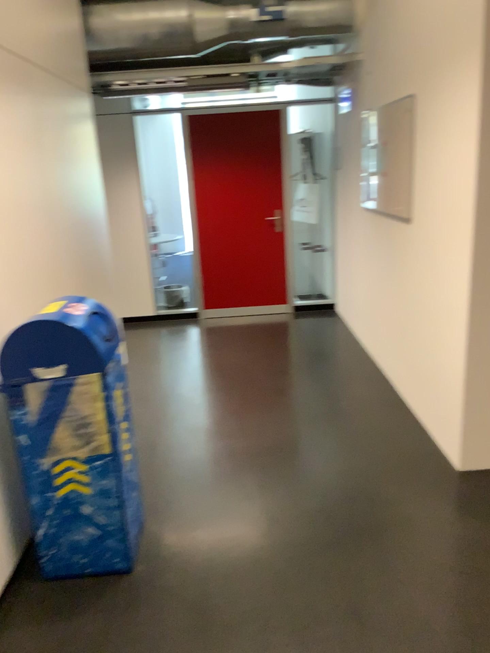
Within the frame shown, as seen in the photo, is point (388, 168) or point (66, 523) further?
point (388, 168)

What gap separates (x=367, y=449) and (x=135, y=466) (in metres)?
1.28

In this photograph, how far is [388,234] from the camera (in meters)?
3.62

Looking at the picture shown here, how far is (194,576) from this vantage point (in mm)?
2154

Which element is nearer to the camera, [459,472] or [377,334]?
[459,472]

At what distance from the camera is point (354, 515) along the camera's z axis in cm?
247

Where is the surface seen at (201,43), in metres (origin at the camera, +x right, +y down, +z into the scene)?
(-0.32, -2.11, 4.12)

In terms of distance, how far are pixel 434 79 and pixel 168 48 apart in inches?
86.5

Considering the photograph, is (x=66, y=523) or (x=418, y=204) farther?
(x=418, y=204)

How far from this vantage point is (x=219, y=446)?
3.16 m

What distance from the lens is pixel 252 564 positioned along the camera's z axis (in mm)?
2209

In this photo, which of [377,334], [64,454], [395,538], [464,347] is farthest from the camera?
[377,334]

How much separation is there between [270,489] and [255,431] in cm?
64

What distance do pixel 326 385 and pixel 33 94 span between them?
8.60 ft

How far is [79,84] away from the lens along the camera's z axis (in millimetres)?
3654

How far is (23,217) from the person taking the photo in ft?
7.84

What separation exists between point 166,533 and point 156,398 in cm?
155

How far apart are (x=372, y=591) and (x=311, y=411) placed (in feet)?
5.19

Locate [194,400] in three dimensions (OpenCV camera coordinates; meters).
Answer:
(-0.35, 0.58, 3.82)

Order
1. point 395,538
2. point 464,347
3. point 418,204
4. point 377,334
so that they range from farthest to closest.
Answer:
point 377,334, point 418,204, point 464,347, point 395,538

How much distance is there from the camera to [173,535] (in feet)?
7.88

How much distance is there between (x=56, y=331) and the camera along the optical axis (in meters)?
2.01

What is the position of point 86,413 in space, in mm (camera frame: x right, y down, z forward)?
(-593, 354, 2033)
